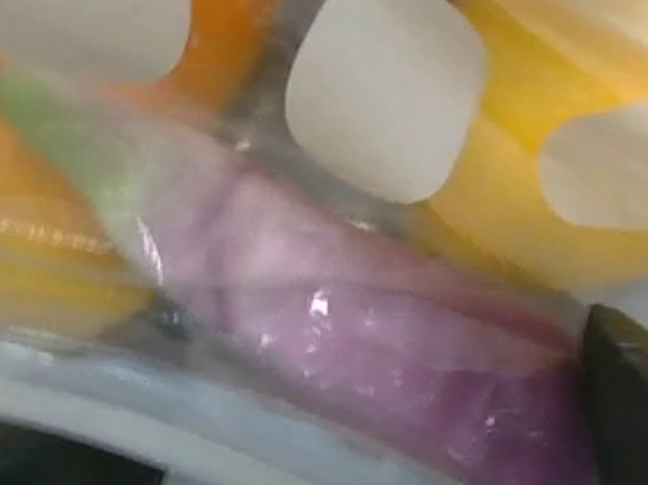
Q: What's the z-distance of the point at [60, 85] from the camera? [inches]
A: About 4.7 inches.
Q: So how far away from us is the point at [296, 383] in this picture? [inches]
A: About 4.7 inches.
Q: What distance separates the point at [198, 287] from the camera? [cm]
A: About 11.9 centimeters.
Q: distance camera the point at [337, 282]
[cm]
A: About 12.2 centimeters.
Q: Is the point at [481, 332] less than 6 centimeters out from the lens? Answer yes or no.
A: No.
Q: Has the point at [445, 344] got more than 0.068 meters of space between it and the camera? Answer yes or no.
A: Yes.
